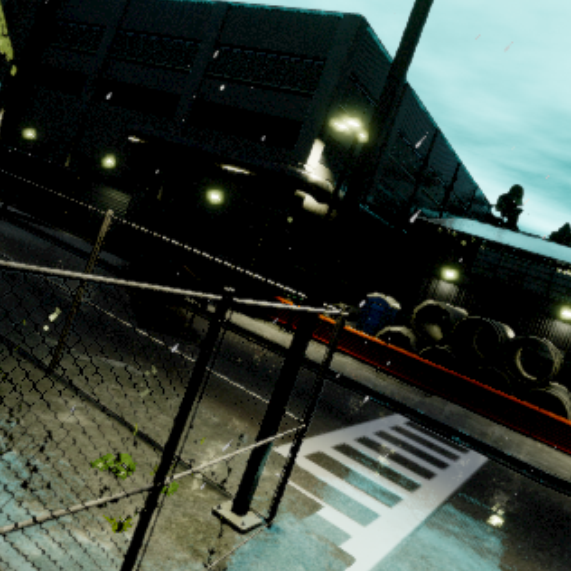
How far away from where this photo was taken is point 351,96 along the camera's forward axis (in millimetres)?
28817

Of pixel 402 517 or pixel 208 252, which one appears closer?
pixel 402 517

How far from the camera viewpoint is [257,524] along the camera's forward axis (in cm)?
806

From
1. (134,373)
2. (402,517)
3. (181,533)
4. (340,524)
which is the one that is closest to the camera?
(181,533)

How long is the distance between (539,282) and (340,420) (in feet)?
64.5

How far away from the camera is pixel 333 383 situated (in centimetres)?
1993

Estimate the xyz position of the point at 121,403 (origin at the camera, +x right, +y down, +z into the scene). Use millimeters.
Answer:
(-2958, 2064, 10472)

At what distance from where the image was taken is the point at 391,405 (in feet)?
64.5

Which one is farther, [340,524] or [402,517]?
[402,517]

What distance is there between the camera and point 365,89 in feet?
97.1

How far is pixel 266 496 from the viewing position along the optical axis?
9164 millimetres

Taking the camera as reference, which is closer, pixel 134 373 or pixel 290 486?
pixel 290 486

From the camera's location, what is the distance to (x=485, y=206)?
6070cm

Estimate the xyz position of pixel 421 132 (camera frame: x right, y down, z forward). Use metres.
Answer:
(9.04, -10.39, 38.47)

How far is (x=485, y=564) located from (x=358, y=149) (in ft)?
79.6

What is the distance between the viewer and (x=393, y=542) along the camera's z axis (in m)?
9.64

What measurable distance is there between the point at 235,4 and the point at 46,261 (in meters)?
17.6

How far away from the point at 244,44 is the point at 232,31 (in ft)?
4.17

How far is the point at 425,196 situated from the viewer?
142 ft

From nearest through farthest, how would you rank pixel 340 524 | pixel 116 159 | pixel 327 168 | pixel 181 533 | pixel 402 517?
pixel 181 533
pixel 340 524
pixel 402 517
pixel 327 168
pixel 116 159

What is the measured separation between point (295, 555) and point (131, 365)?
677 centimetres

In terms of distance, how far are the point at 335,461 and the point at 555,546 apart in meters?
4.64

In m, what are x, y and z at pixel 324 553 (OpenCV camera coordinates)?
(0.48, 3.53, 8.22)
